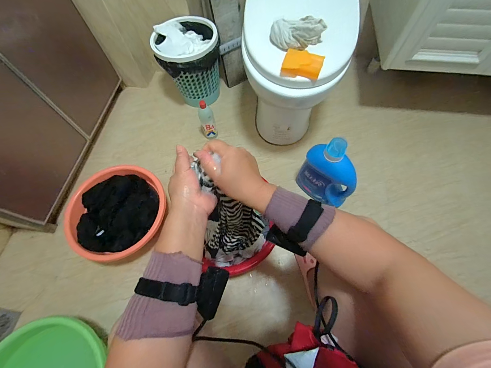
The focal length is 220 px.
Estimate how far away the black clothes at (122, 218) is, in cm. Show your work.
Opposite edges: (80, 216), (156, 216)
True span ~ 27.7 cm
Span in pixels = 156 - 80 = 76 px
Distance = focal length * true span / span in pixels = 220 * 27.7 / 76 = 80.2 cm
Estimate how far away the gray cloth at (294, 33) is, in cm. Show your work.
Opposite edges: (269, 35), (326, 29)
True span ~ 16.1 cm
Span in pixels = sqrt((326 - 269)**2 + (35 - 29)**2) = 57 px
Distance = focal length * true span / span in pixels = 220 * 16.1 / 57 = 62.1 cm
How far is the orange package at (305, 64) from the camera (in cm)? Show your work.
Opposite edges: (282, 61), (322, 67)
True span ~ 10.6 cm
Span in pixels = sqrt((322 - 282)**2 + (67 - 61)**2) = 40 px
Distance = focal length * true span / span in pixels = 220 * 10.6 / 40 = 58.3 cm
